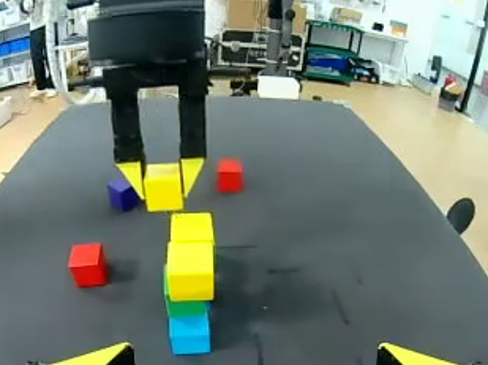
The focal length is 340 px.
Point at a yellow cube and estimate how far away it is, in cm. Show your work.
Location: (188, 258)
Endpoints: (190, 242), (190, 301)
Size in pixels = 301 - 242 = 59 px
Real size ≈ 3.9 cm
Depth = focal length · real size / size in pixels = 340 · 3.9 / 59 = 22.5 cm
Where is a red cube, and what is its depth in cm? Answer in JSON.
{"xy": [87, 263], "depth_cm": 27.5}
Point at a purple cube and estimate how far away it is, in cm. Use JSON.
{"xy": [122, 195], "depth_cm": 36.8}
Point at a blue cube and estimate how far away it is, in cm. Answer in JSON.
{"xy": [188, 331], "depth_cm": 24.0}
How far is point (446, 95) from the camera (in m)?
3.73
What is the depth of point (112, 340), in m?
0.25
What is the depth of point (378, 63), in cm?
407.0
